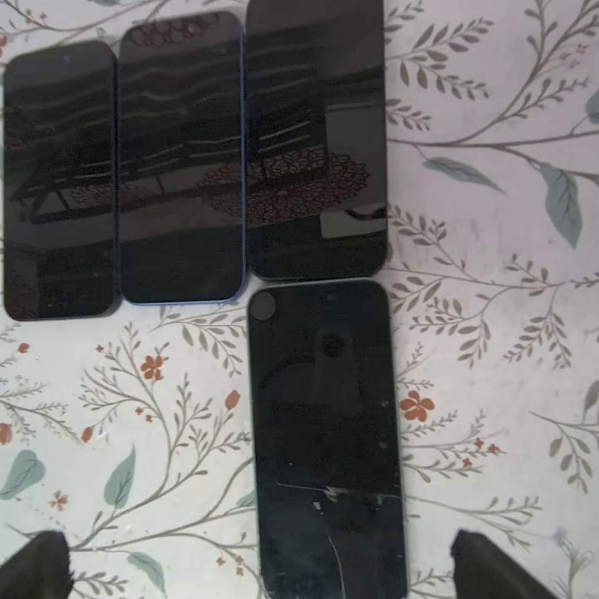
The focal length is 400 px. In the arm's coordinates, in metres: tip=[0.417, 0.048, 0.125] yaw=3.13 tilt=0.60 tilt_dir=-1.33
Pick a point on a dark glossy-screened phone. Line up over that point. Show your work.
Dark glossy-screened phone: pixel (316, 92)
Where the gripper would land: (300, 464)
Gap right in the image ≈ 0.010 m
Gap up in the image ≈ 0.179 m
Image right, in the arm's axes = (cos(yaw), sin(yaw)) = (cos(3.13), sin(3.13)) = (-1.000, 0.012)
Image up, in the arm's axes = (-sin(yaw), cos(yaw)) = (-0.012, -1.000)
Move = gap right * image right + gap up * image up = 0.010 * (-1.000, 0.012) + 0.179 * (-0.012, -1.000) = (-0.012, -0.179) m
New position = tip + move = (0.417, 0.048) + (-0.012, -0.179) = (0.405, -0.131) m
Length of the move = sqrt((-0.012)^2 + (-0.179)^2) = 0.179 m
Lined up to begin with (within 0.02 m)? 0.179 >= 0.02, so no
